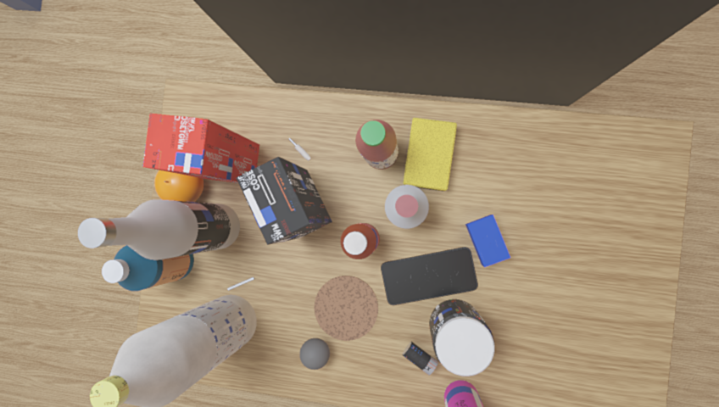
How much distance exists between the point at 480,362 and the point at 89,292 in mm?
1324

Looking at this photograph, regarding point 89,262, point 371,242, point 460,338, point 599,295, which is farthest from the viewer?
point 89,262

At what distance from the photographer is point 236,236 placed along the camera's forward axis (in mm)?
735

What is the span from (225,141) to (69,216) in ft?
3.690

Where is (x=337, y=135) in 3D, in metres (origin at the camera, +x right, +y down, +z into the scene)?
(-0.037, -0.112, 0.730)

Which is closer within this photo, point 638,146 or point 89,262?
point 638,146

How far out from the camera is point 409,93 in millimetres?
1327

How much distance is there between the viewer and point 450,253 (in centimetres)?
69.7

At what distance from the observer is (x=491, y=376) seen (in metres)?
0.693

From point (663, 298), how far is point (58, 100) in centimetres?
169.9

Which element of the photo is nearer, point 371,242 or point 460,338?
point 460,338

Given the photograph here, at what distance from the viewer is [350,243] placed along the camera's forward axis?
59.9 cm

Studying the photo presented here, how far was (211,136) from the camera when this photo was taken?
56.5cm

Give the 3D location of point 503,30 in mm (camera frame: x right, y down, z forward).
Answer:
(268, -322, 832)

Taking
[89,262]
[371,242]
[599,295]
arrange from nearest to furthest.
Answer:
[371,242] < [599,295] < [89,262]

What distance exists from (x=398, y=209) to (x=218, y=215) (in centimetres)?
27.6

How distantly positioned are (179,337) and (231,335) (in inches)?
4.85

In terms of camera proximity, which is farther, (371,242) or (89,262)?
(89,262)

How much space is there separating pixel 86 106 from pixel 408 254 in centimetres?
126.7

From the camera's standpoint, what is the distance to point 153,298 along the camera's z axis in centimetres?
75.6

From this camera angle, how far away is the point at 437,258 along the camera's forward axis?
69.9 centimetres

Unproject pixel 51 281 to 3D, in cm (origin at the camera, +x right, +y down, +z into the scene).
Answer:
(-99.1, 24.9, 143.4)

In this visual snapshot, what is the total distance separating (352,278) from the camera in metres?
0.717
